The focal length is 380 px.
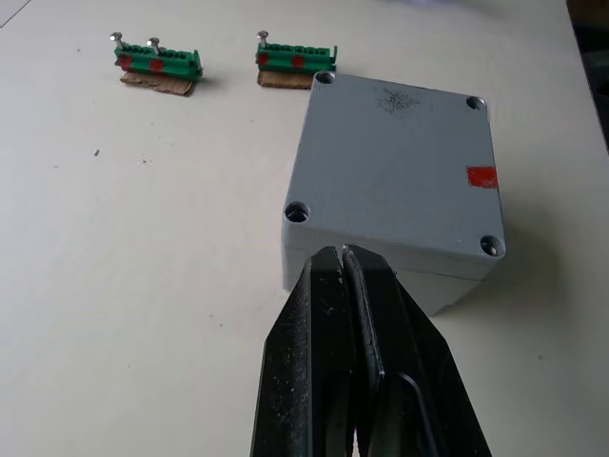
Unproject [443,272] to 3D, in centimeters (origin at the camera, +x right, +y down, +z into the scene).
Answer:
(4.7, 1.6, 12.7)

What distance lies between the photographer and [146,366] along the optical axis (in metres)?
0.147

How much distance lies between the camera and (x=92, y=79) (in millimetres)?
223

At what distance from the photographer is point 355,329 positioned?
6.9 cm

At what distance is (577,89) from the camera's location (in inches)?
9.89

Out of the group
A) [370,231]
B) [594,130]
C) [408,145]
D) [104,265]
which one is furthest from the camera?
[594,130]

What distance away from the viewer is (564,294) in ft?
0.574

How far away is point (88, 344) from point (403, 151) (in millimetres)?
144

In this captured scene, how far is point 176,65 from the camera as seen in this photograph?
21.7cm

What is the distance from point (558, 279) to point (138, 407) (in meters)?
0.192

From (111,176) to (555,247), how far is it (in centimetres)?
22.6

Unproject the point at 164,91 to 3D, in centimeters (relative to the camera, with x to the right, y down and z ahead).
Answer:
(-8.3, -7.9, 22.1)

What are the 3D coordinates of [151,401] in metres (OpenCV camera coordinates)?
(-0.058, 0.066, 0.141)

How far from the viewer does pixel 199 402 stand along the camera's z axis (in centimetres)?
14.3

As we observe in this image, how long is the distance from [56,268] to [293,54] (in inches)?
6.59

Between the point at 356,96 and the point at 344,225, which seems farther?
the point at 356,96

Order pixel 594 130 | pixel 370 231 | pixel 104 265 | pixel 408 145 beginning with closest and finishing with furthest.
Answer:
pixel 370 231 < pixel 408 145 < pixel 104 265 < pixel 594 130

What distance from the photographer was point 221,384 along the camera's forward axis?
146 millimetres

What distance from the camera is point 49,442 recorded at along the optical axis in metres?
0.132

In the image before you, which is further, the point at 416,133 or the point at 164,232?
the point at 164,232

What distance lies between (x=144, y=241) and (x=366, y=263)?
0.128m

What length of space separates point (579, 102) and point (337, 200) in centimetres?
22.1

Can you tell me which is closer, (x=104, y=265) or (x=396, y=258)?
(x=396, y=258)
